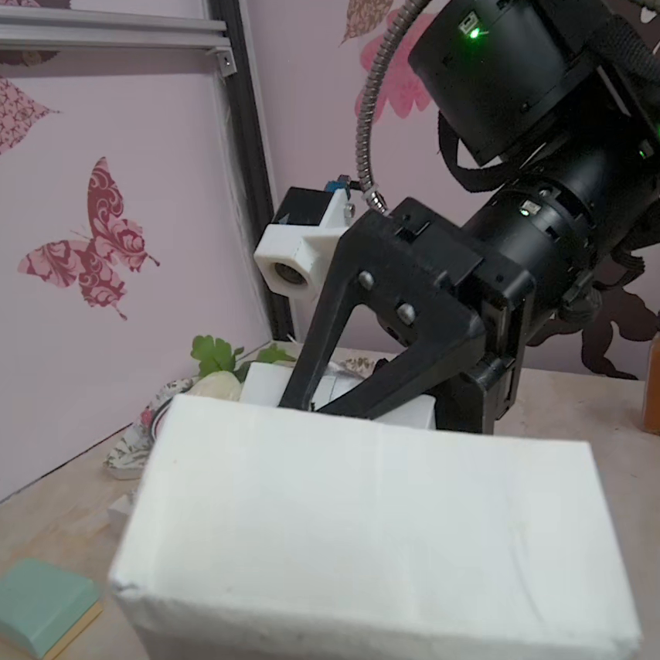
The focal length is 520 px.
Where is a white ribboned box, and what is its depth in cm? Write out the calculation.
Location: (372, 591)
Edges: (113, 564), (638, 625)
Size in pixels = √((638 − 113)² + (625 − 564)²) = 529 px
Real size ≈ 6.8 cm
Distance = focal length × real size ÷ size in pixels = 520 × 6.8 ÷ 529 = 6.7 cm
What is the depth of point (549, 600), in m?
0.067
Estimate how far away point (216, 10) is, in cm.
71.7
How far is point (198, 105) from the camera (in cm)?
72.8
